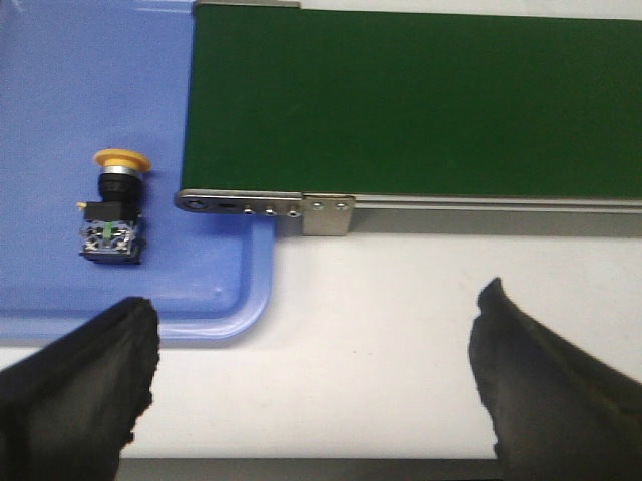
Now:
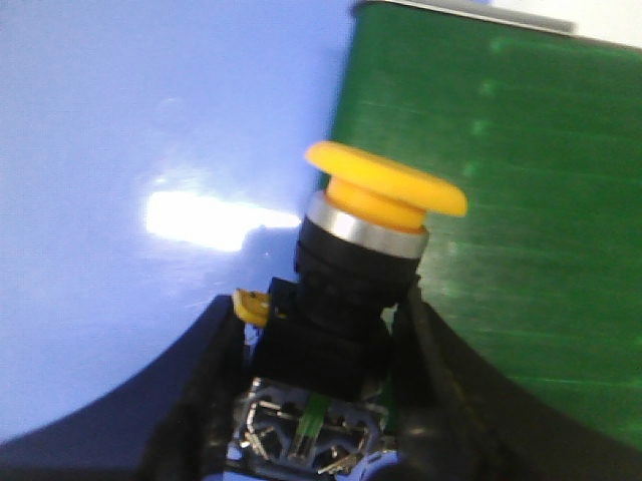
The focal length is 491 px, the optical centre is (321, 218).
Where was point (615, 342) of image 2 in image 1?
[357, 132]
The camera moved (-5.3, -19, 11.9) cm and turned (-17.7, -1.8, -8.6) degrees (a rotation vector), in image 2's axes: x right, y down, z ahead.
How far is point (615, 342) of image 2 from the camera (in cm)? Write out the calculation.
In image 1: (357, 132)
Lens distortion: small
With the camera's turn undone = (357, 132) rotated by (17.7, 1.8, 8.6) degrees = (404, -30)
Shift in y = -30 − 342 = -372 px
Pixels from centre = -30 − 218 = -248 px
Depth = (focal length × move down − pixels from centre × move ahead) ÷ shift = (491 × (-19) − (-248) × 11.9) ÷ (-372) = (-9329 − (-2951.2)) ÷ (-372) = -6377.8 ÷ (-372) = 17.1 cm
